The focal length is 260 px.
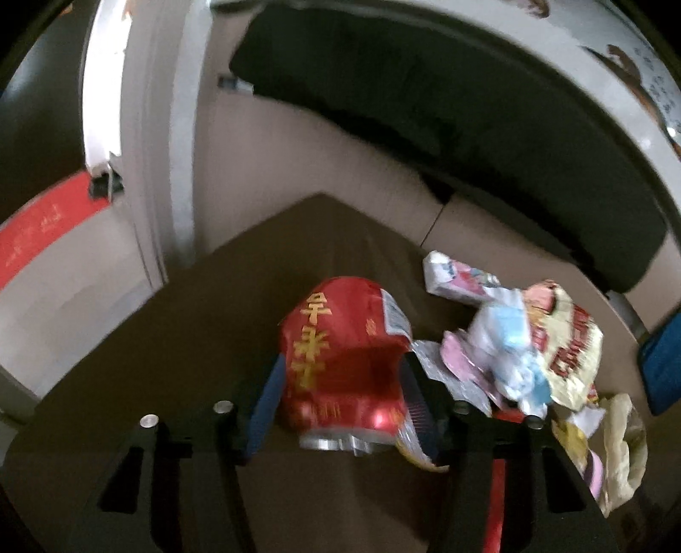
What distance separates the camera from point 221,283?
194 millimetres

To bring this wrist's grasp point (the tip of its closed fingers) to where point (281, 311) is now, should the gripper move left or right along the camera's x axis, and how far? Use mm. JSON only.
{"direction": "left", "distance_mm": 47}

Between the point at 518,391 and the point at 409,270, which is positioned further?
the point at 409,270

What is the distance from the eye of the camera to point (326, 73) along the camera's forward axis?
0.763ft

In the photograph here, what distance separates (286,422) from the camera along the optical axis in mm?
141

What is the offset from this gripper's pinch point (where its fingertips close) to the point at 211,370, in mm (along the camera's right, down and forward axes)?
(-83, 18, 16)

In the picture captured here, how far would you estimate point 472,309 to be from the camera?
28.0 cm

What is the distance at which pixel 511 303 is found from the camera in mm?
204

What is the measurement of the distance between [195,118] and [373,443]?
58.4 centimetres

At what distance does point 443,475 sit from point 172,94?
24.79 inches

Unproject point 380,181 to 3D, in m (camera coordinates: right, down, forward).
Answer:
(0.050, -0.138, 0.322)

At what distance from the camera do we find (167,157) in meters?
0.39

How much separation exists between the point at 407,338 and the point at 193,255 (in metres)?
0.66

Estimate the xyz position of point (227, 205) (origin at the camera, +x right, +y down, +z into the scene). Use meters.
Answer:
(-0.233, -0.166, 0.480)

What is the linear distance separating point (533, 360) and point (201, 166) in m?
0.63

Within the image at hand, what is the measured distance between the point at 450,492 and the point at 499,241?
1.036 ft

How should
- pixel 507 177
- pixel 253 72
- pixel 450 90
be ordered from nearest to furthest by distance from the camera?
pixel 450 90 → pixel 507 177 → pixel 253 72

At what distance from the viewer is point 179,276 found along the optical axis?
0.18 meters

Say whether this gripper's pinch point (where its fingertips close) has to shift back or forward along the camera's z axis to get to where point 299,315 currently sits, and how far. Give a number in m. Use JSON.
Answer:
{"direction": "forward", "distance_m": 0.020}

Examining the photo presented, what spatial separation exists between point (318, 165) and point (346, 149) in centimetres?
5.2

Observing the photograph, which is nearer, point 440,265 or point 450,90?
point 450,90

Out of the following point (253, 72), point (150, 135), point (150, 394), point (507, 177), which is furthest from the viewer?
point (150, 135)

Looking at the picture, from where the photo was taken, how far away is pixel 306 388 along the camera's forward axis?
0.12m

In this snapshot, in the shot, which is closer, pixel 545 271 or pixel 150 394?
pixel 150 394

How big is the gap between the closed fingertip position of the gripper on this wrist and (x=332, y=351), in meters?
0.006

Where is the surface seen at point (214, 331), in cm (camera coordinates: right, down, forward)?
(-8.9, 3.1, 16.6)

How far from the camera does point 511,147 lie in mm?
199
